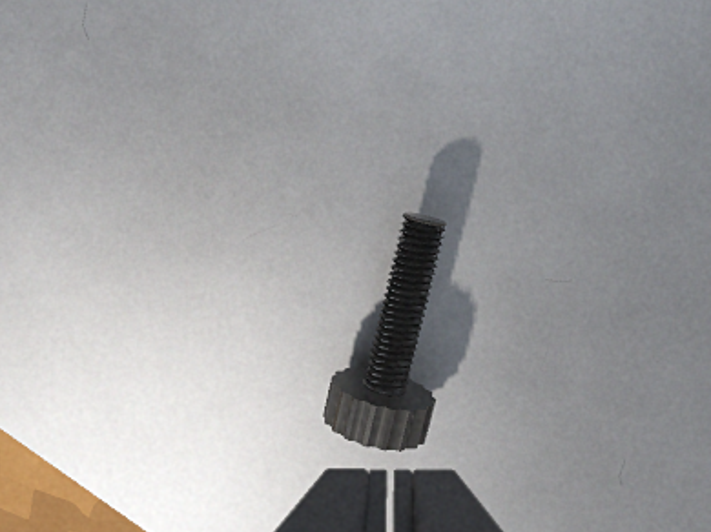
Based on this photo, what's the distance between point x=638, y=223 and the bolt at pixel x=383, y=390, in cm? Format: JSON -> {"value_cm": 8.5}
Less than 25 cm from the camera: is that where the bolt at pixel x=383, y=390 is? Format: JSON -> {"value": true}
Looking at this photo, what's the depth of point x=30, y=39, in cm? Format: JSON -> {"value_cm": 19.5}
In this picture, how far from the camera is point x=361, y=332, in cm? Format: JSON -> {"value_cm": 21.0}
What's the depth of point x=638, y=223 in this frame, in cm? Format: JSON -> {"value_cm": 20.4}
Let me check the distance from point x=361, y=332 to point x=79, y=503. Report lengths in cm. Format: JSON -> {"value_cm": 9.8}
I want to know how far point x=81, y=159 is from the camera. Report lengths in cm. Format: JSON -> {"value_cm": 20.1}
